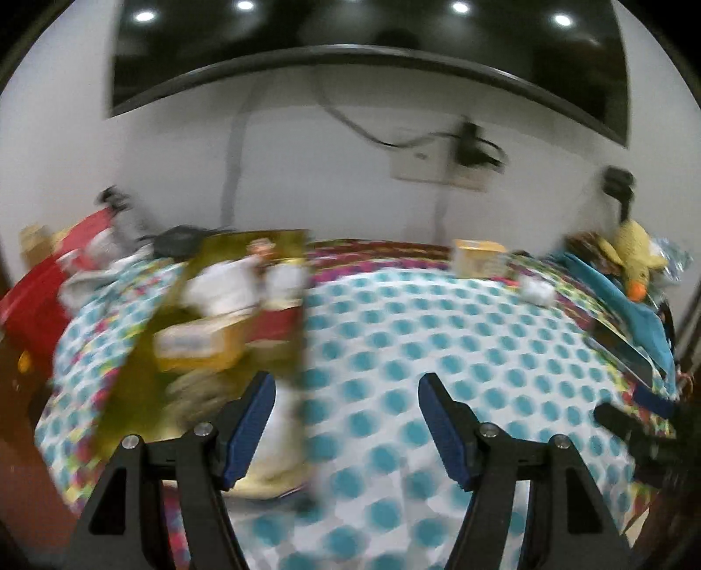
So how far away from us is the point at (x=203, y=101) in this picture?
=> 13.0in
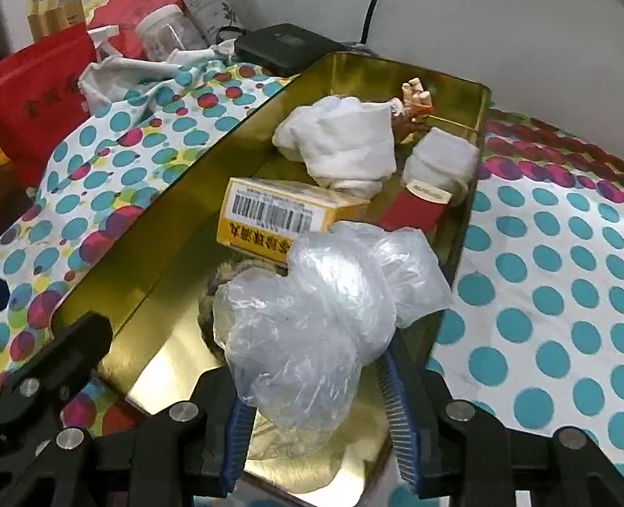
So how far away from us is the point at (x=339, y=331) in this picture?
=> 4.1in
